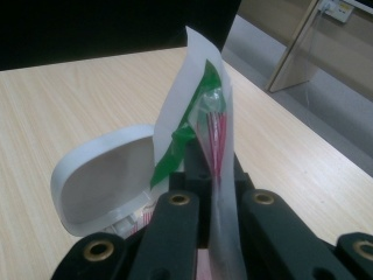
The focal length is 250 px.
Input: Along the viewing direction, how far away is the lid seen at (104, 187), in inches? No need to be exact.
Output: 6 in
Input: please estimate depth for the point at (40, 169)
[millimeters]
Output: 307 mm
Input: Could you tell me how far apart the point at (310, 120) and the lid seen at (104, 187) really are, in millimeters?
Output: 1780 mm
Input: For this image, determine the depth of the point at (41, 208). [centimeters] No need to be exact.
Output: 28 cm
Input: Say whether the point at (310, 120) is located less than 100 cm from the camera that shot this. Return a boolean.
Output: False
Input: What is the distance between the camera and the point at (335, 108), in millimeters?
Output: 1869 mm
